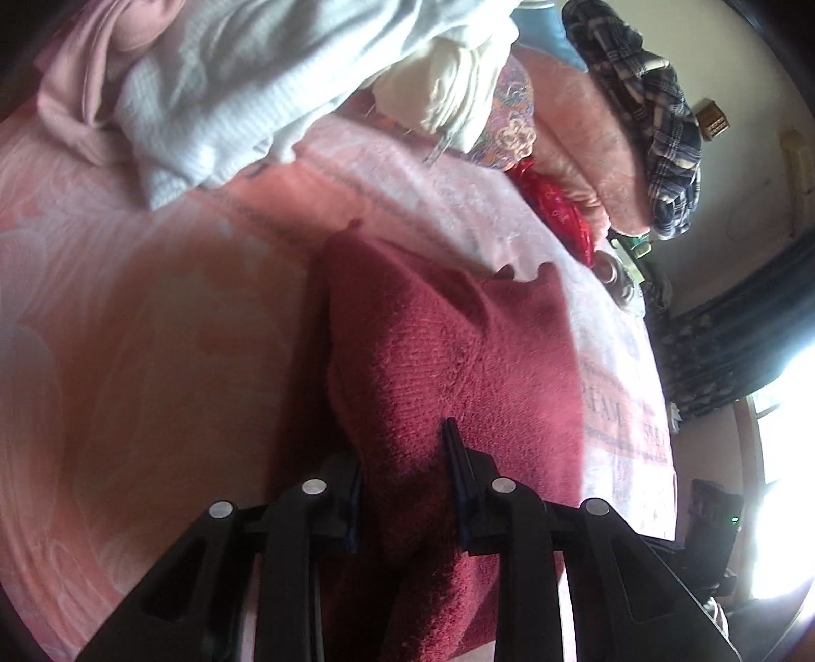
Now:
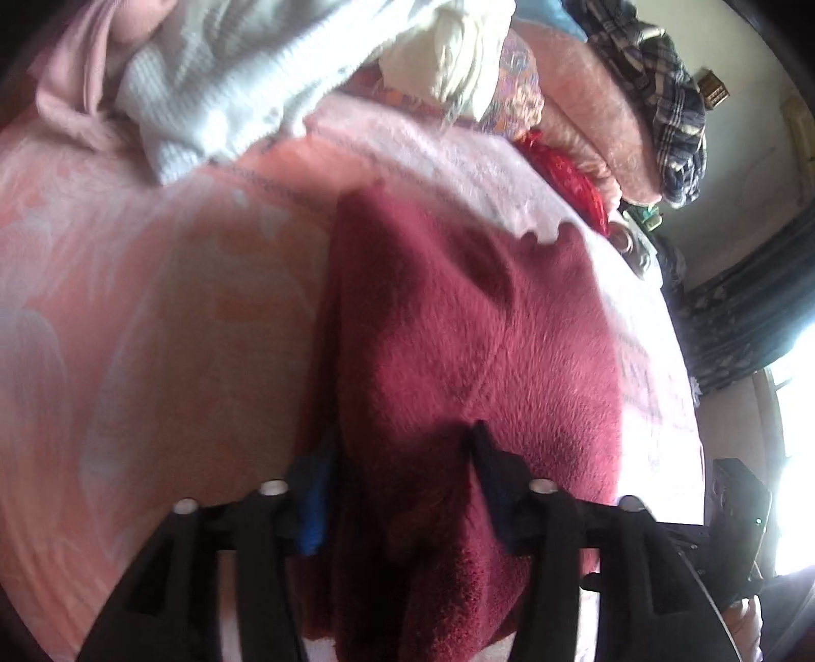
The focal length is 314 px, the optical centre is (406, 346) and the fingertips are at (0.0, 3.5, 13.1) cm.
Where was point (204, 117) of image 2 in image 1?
[193, 147]
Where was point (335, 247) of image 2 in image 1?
[314, 282]
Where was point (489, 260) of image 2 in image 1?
[464, 294]
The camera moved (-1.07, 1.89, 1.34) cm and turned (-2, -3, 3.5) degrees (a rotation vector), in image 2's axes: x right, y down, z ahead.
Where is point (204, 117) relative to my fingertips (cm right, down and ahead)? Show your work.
Match in image 1: (193, 147)
Lens distortion: too large to triangulate
Depth by eye ≈ 12.5 cm
Right of the camera ≈ -12.7 cm
Down from the camera ≈ -14.4 cm
Offset = (right, down, depth) − fingertips = (-12.7, -14.4, 12.5) − (0.0, 3.5, 13.1) = (-12.7, -17.9, -0.6) cm
Between the fingers? no
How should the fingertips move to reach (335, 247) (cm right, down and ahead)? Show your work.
Match in image 1: (314, 282)
Lens distortion: too large to triangulate
Depth by eye ≈ 18.8 cm
Right of the camera ≈ -4.5 cm
Down from the camera ≈ -6.3 cm
Offset = (right, down, depth) − fingertips = (-4.5, -6.3, 18.8) − (0.0, 3.5, 13.1) = (-4.5, -9.8, 5.7) cm
Between the fingers? no
